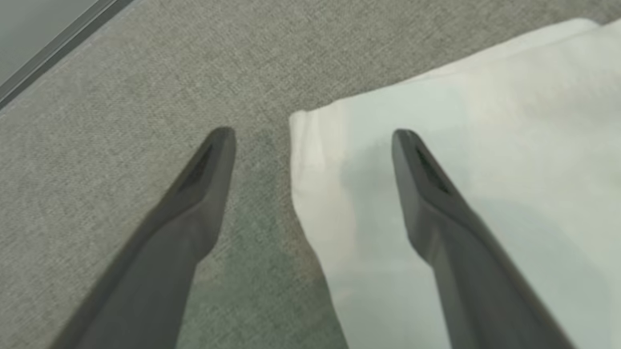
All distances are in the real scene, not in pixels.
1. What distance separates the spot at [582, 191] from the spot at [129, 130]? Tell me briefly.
About 15.0 cm.
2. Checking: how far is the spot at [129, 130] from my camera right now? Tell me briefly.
The camera is 14.1 cm from the spot at [129, 130].
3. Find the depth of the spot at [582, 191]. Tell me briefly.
About 11.8 cm.
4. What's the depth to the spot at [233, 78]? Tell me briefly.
Its depth is about 13.8 cm.
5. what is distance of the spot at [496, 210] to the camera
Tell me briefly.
I'd estimate 12.0 cm.
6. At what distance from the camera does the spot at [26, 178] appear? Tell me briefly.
Roughly 14.6 cm.
